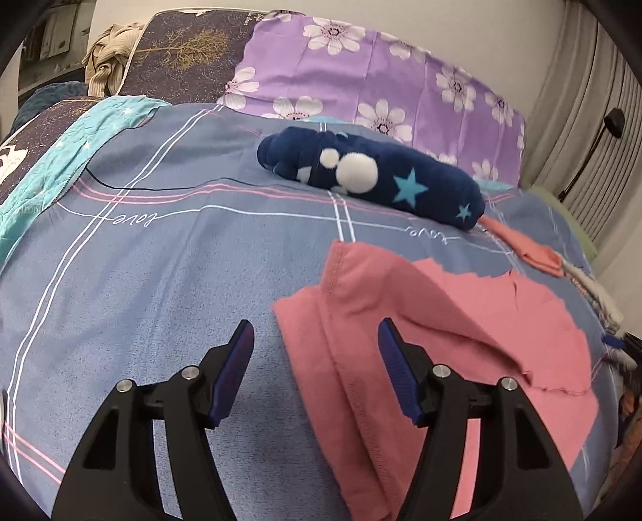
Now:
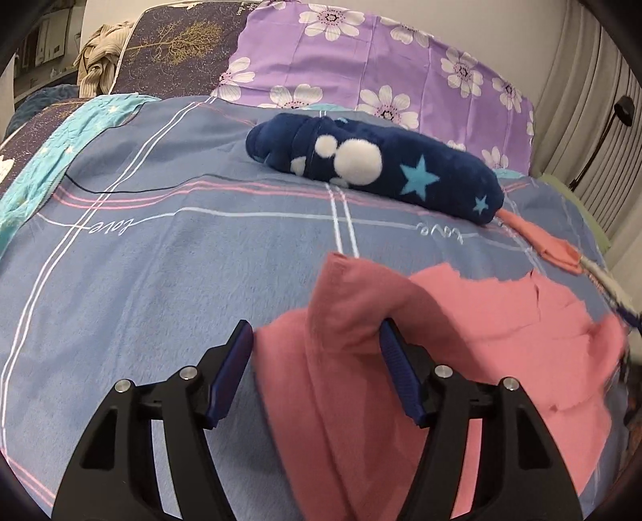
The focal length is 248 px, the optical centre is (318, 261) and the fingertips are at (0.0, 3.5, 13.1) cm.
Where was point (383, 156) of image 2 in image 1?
[379, 168]
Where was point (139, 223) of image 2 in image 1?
[165, 216]
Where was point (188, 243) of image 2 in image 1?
[215, 235]
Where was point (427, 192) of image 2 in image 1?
[416, 201]
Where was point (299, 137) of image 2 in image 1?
[305, 149]
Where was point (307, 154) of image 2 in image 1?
[313, 165]
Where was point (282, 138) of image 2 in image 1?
[290, 150]
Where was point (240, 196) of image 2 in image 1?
[256, 198]
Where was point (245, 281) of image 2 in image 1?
[267, 266]
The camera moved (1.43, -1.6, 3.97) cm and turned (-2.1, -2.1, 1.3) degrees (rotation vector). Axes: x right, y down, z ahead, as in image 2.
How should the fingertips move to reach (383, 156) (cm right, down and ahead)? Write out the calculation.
Match in image 1: (379, 168)
Lens distortion: small
Corrected for the turn = (379, 168) rotated by (2.1, 2.1, -1.3) degrees = (387, 155)
Disparity in x = 387 − 383 = 4 px, too small to triangulate
Depth ≈ 27.1 cm
Right of the camera ≈ 7.8 cm
Down from the camera ≈ -12.6 cm
From the fingertips = (right, down, depth) − fingertips = (7.8, -12.6, 27.1) − (0.0, 3.5, 13.1) = (7.8, -16.1, 14.0) cm
Would closing now pinch that exact spot? no
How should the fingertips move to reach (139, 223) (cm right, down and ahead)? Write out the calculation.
Match in image 1: (165, 216)
Lens distortion: too large to triangulate
Depth ≈ 19.7 cm
Right of the camera ≈ -17.8 cm
Down from the camera ≈ -3.8 cm
From the fingertips = (right, down, depth) − fingertips = (-17.8, -3.8, 19.7) − (0.0, 3.5, 13.1) = (-17.8, -7.3, 6.6) cm
Would closing now pinch that exact spot? no
